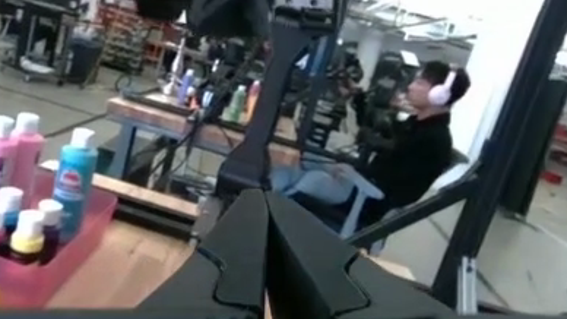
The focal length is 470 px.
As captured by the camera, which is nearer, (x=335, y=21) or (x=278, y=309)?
(x=278, y=309)

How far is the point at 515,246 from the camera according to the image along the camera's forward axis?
158.36 inches

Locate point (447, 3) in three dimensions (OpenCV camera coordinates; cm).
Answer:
(157.5, -151.3, 474.7)

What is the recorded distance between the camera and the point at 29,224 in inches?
19.01

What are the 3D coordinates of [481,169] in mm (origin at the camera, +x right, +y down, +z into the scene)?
(301, 13, 774)

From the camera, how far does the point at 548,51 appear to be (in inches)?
28.42

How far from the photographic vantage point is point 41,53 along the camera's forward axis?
4.758 m

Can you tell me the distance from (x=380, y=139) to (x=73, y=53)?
13.616 feet

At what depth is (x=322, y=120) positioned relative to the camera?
2397 mm

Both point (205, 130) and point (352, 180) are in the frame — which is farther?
point (352, 180)

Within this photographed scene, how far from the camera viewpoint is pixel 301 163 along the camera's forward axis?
6.602 ft

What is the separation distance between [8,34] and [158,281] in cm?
520.3

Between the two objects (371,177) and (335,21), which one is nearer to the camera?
(335,21)

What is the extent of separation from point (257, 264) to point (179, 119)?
5.955 feet

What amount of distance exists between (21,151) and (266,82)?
1.266ft

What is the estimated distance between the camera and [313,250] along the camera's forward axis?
0.252 feet

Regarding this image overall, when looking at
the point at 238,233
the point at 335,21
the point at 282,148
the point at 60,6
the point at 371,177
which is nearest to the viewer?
the point at 238,233

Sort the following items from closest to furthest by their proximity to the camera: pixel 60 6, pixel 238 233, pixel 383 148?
pixel 238 233 → pixel 383 148 → pixel 60 6

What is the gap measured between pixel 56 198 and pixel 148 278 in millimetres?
169

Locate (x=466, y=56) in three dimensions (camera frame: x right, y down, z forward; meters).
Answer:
(1.804, -1.032, 4.929)

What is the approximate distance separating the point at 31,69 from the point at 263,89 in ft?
15.962

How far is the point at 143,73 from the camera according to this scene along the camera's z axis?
5021 millimetres

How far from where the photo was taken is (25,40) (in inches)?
185.28
